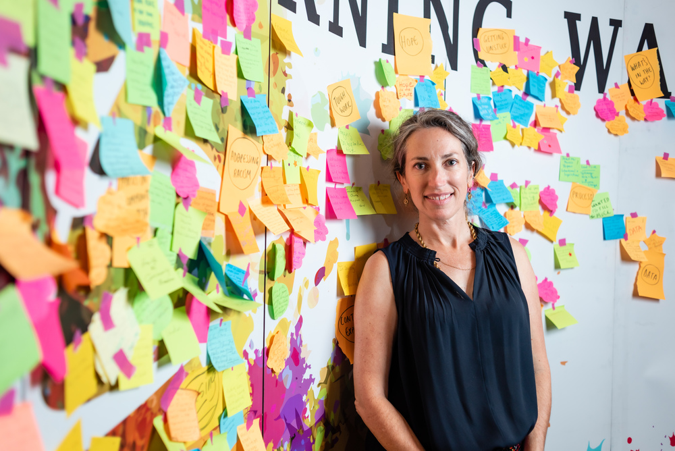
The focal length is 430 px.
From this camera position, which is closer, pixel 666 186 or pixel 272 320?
pixel 272 320

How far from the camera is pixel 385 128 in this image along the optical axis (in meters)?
1.35

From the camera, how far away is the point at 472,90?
148 centimetres

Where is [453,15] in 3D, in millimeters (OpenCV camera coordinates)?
(394, -708, 1443)

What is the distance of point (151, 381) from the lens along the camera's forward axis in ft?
2.41

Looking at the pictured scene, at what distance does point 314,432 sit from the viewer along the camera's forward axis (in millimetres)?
1185

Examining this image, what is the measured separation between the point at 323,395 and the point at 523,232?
930 mm

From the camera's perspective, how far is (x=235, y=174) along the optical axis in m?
0.91

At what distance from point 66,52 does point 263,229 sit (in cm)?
52

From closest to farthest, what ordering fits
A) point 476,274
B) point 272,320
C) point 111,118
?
point 111,118, point 272,320, point 476,274

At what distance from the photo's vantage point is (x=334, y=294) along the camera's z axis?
1.23 m

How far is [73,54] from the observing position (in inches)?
23.0

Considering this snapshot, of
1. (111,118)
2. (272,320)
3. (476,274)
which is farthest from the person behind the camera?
(476,274)

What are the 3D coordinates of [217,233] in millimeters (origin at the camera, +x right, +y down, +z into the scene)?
(-245, 17, 875)

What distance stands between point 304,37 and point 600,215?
52.0 inches

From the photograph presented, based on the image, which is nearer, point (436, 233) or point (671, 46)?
point (436, 233)

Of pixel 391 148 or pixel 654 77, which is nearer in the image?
pixel 391 148

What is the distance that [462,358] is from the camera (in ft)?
3.82

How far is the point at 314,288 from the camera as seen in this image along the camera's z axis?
1161 mm

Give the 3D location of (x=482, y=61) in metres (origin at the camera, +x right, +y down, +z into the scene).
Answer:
(0.51, -0.57, 1.50)

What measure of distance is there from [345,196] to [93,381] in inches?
30.9

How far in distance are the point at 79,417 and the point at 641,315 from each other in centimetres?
191

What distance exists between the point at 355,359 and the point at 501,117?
991 mm
